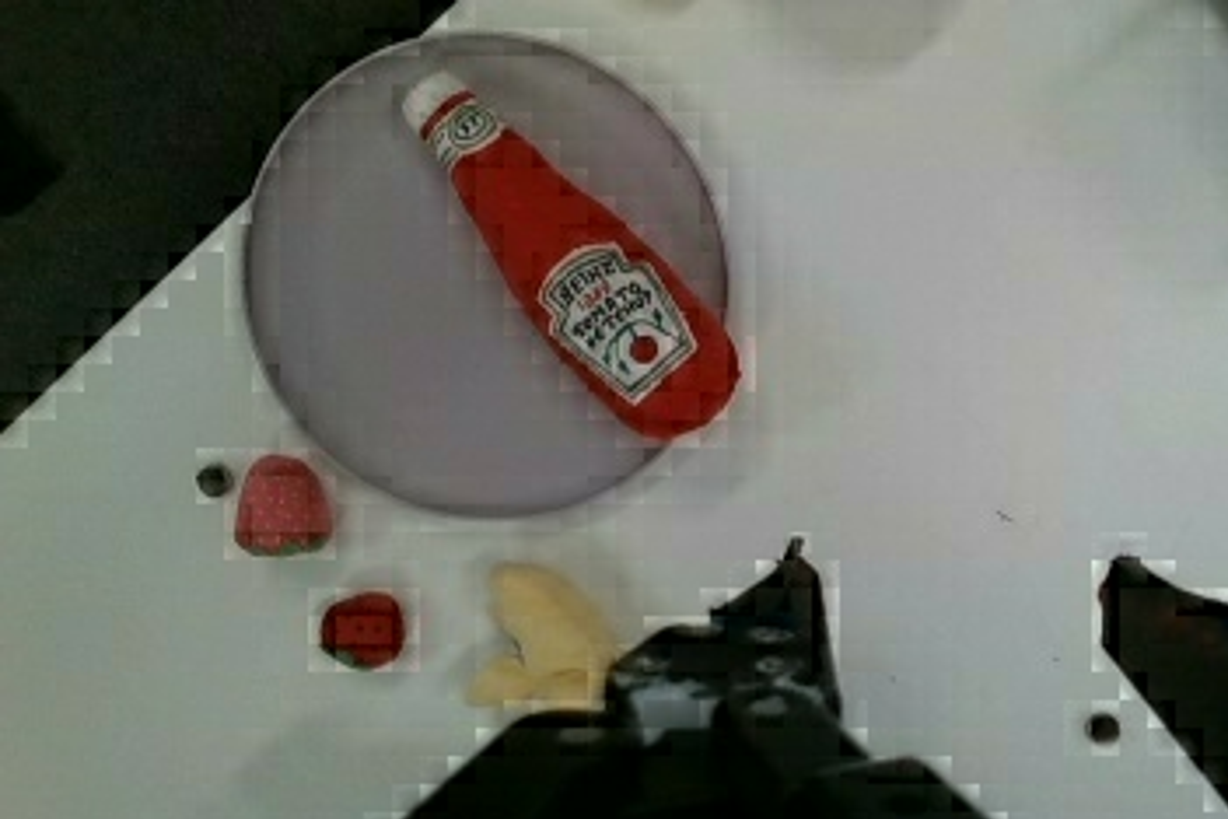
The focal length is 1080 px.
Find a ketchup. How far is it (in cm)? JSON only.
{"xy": [575, 292], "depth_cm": 50.1}
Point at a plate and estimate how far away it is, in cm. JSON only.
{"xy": [351, 369], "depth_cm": 55.4}
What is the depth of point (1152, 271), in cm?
57.9
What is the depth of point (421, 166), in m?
0.56
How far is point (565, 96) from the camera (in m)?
0.57
